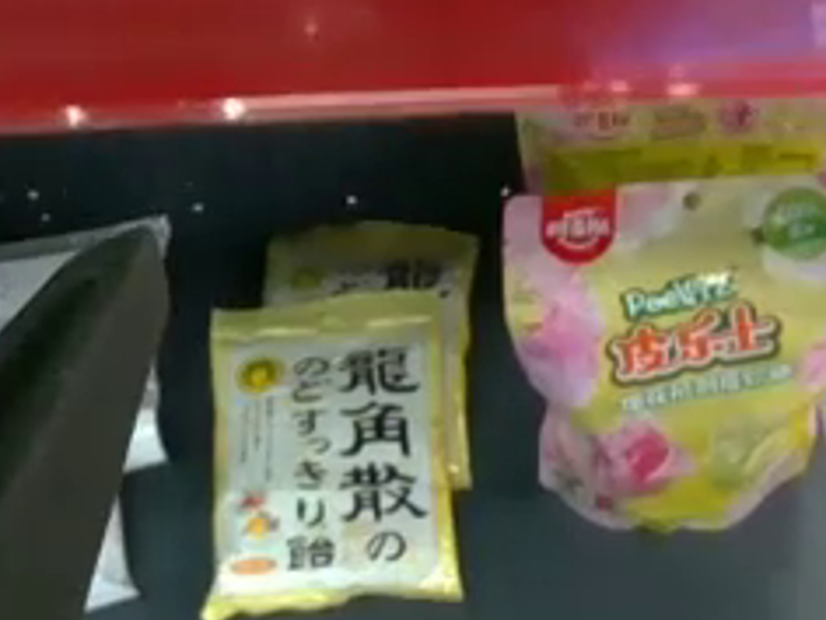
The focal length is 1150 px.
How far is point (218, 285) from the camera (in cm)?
72.2
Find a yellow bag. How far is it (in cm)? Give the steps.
Pixel: (341, 467)
Edges: (214, 465), (434, 448)
Size in pixels = √((434 - 214)² + (465 - 448)²) = 221 px
Physical size ≈ 11.8 cm
Depth = focal length × physical size / size in pixels = 1150 × 11.8 / 221 = 61.4 cm
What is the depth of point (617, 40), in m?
0.26
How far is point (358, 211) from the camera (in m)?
0.73
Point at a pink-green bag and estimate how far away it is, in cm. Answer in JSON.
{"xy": [698, 345], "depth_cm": 53.0}
